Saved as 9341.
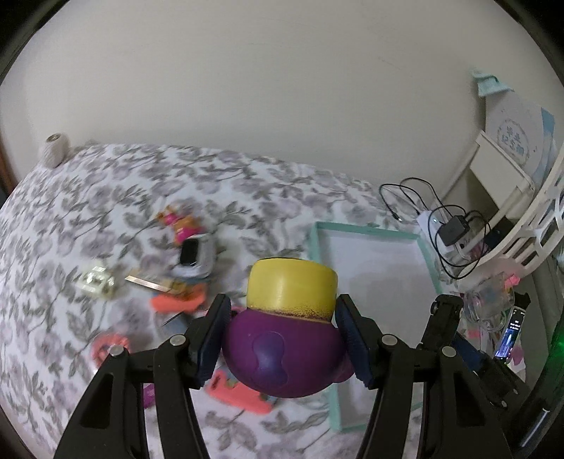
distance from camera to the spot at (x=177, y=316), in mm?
Around 190 mm.
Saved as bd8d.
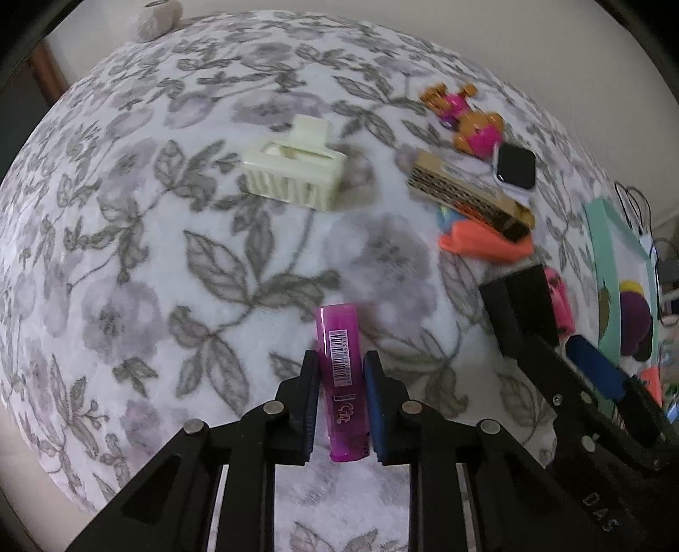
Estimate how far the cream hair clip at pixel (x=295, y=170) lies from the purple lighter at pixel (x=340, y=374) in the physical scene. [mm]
Straight line: 100 mm.
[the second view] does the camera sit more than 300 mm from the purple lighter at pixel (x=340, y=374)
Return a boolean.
false
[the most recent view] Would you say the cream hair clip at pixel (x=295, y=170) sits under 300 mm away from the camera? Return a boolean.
true
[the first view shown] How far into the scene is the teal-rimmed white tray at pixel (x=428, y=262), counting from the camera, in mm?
About 330 mm.
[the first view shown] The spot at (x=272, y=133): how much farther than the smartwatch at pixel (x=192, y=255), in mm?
It's 208 mm farther away.
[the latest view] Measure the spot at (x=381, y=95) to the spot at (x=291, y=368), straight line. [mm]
roughly 226 mm
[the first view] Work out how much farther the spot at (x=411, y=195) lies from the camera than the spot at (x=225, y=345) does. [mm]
Around 407 mm deeper.
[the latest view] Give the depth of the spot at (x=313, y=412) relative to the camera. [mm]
Its depth is about 88 mm.
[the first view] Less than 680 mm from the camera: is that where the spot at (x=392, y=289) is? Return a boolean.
true
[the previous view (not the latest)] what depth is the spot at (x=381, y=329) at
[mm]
264 mm from the camera.
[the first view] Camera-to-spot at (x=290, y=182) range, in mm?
Somewhere near 418 mm.
